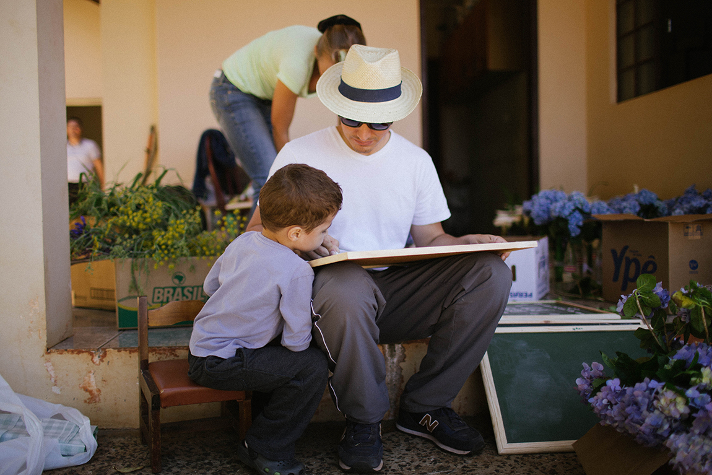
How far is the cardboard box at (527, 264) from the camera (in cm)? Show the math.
Endpoints: (536, 237), (535, 300)
True span ≈ 33.6 cm
Apparent span = √((536 − 535)² + (300 − 237)²) = 63 px
Focal length ≈ 510 px
Depth = focal length × true span ÷ apparent span = 510 × 33.6 ÷ 63 = 272.0 cm
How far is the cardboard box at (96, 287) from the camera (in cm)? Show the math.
Endpoints: (96, 261), (96, 308)
True span ≈ 25.5 cm
Apparent span = 308 − 261 = 47 px
Depth = focal length × true span ÷ apparent span = 510 × 25.5 ÷ 47 = 276.7 cm
